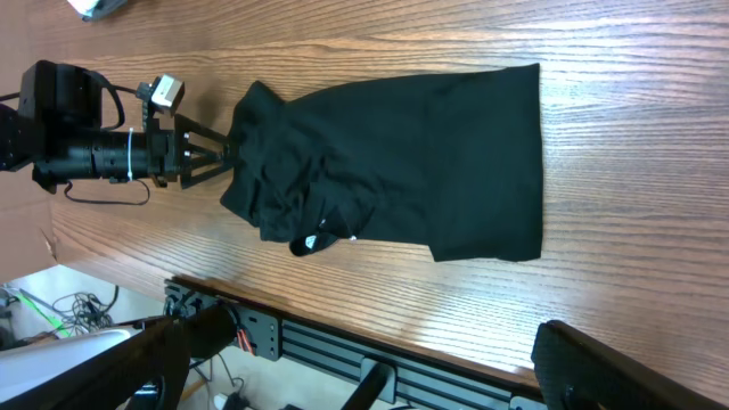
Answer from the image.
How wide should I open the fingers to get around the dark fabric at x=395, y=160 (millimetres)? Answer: 181 millimeters
